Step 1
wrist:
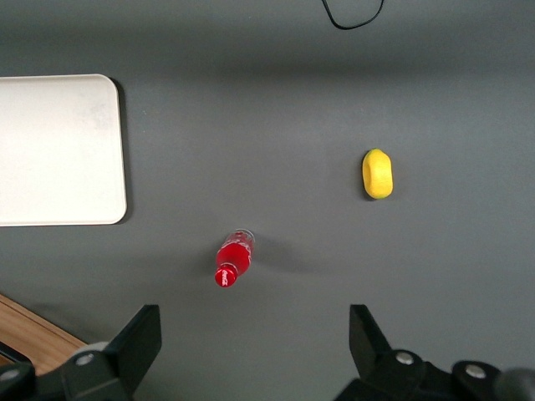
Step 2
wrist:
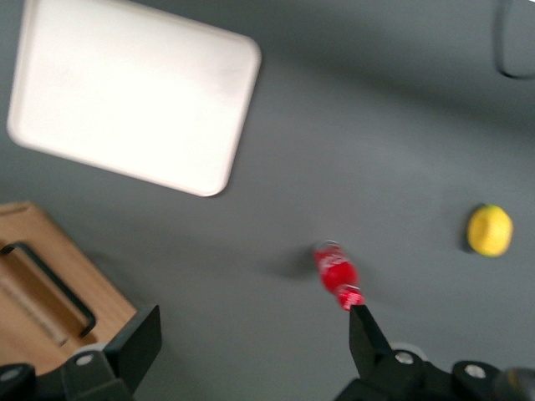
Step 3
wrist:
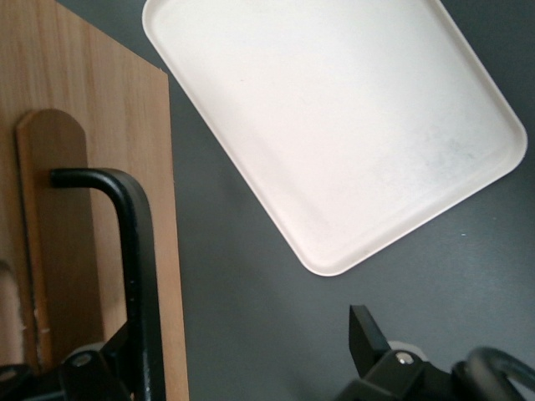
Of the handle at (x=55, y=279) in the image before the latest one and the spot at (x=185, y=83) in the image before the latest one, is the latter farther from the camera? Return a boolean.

True

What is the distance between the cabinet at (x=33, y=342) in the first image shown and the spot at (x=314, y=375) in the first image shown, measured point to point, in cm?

52.6

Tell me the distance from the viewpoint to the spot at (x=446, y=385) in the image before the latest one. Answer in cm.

9.2

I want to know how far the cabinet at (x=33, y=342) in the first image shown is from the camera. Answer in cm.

57.5

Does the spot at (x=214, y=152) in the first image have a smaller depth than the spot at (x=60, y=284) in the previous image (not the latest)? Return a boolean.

False

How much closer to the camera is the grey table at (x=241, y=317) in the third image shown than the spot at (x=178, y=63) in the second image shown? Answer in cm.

12.7

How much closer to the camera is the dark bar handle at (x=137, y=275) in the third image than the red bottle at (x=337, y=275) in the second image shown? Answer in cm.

33.6

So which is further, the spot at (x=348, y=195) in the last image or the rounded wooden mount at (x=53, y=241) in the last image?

spot at (x=348, y=195) in the last image

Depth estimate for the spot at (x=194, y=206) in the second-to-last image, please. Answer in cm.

57.0

